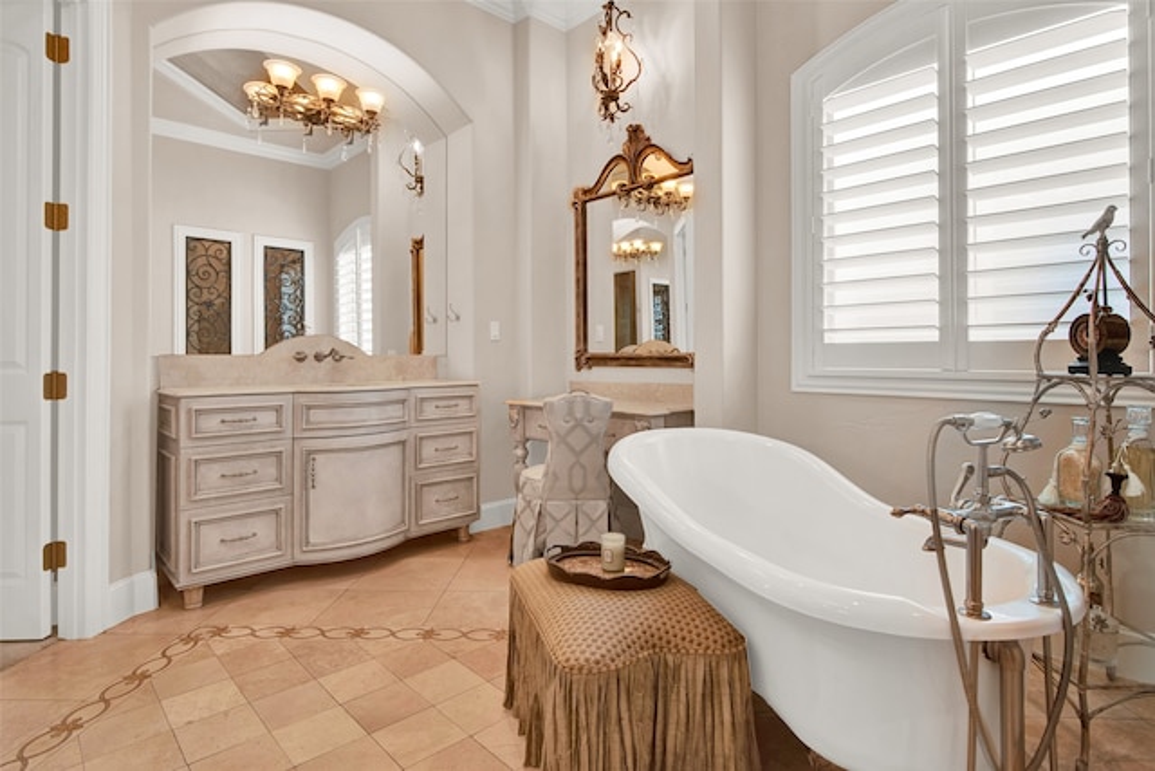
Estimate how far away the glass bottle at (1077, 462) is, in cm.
180.7
